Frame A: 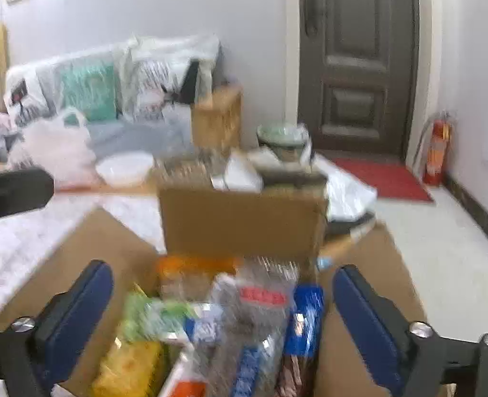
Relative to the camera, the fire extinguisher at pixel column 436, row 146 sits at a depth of 1.6 metres.
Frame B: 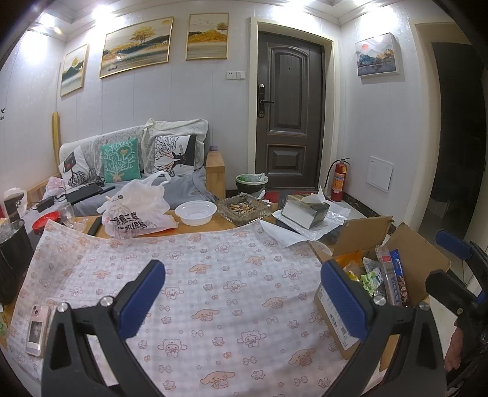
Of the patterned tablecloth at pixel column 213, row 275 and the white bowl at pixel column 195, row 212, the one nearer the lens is the patterned tablecloth.
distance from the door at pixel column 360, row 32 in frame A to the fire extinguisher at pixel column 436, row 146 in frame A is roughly 0.9 metres
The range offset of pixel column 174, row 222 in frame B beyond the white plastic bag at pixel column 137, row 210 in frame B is 0.1 metres.
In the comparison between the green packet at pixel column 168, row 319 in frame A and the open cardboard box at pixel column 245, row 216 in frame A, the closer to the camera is the green packet.
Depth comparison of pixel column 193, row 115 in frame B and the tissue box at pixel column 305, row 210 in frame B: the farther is pixel column 193, row 115 in frame B.
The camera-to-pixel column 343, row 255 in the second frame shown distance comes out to 0.3 metres.
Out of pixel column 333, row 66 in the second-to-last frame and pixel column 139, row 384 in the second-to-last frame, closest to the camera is pixel column 139, row 384 in the second-to-last frame.
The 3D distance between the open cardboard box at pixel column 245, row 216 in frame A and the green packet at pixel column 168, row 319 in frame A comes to 0.1 metres.
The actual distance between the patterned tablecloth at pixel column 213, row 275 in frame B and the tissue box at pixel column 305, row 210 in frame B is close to 0.3 metres.
